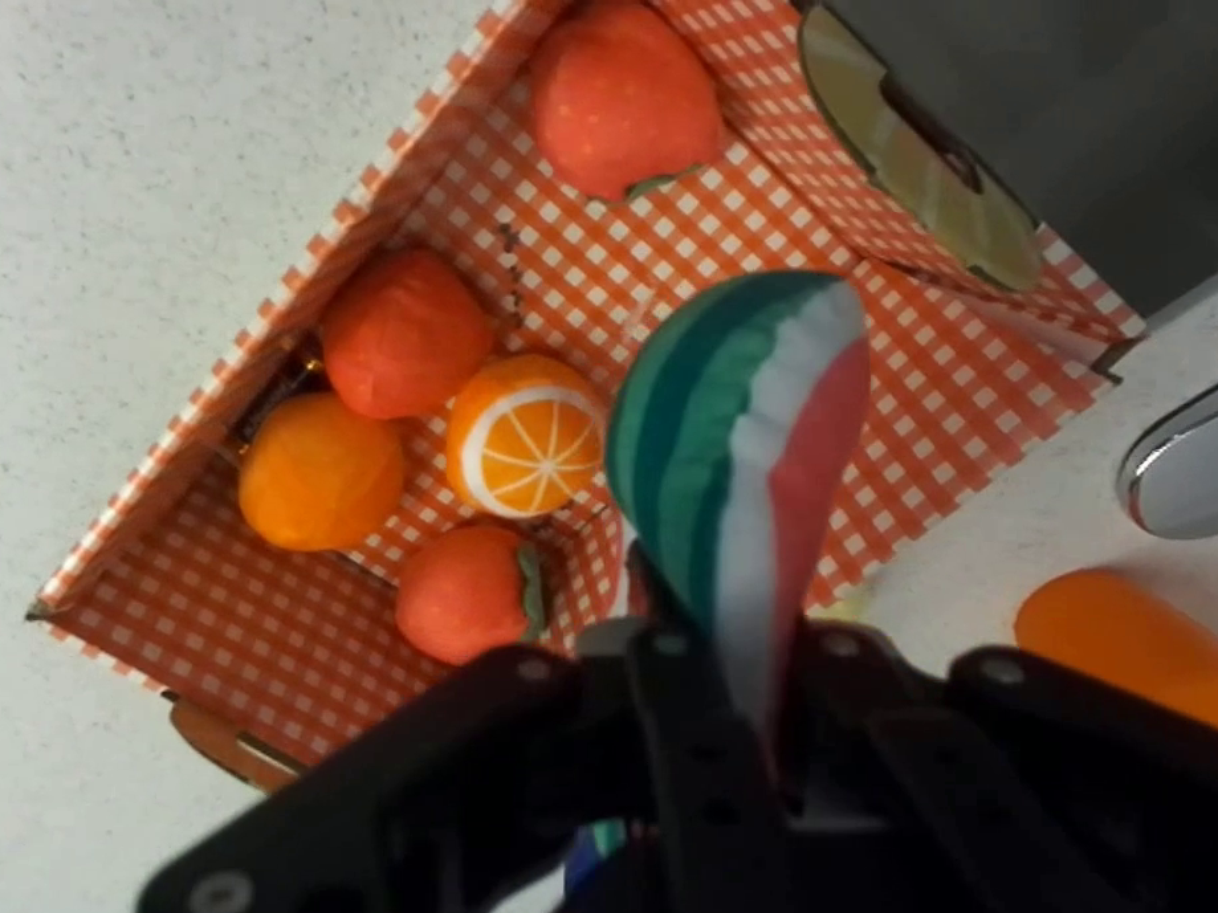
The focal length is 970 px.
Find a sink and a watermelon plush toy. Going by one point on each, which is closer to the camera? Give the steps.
Sink: pixel (1145, 119), depth ≈ 31.9 cm
Watermelon plush toy: pixel (744, 437), depth ≈ 13.4 cm
Compare the depths: 13.4 < 31.9
Closer: watermelon plush toy
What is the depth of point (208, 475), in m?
0.36
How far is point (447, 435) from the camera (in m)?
0.33
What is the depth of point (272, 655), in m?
0.34
